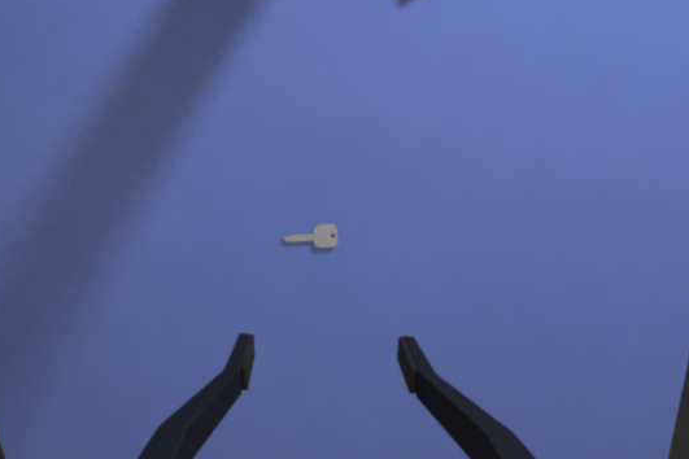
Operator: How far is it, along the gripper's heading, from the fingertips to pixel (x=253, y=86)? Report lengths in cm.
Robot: Around 19.5 cm forward.
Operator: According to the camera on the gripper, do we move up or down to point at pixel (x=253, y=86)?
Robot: Shift up, then it points at pixel (x=253, y=86).
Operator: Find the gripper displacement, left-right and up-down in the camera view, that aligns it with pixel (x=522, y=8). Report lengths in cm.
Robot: Adjust 16.1 cm right and 17.8 cm up.
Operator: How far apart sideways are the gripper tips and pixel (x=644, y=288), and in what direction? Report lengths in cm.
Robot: 31.2 cm right, approximately.
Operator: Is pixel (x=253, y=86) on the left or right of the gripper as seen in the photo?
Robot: The answer is left.
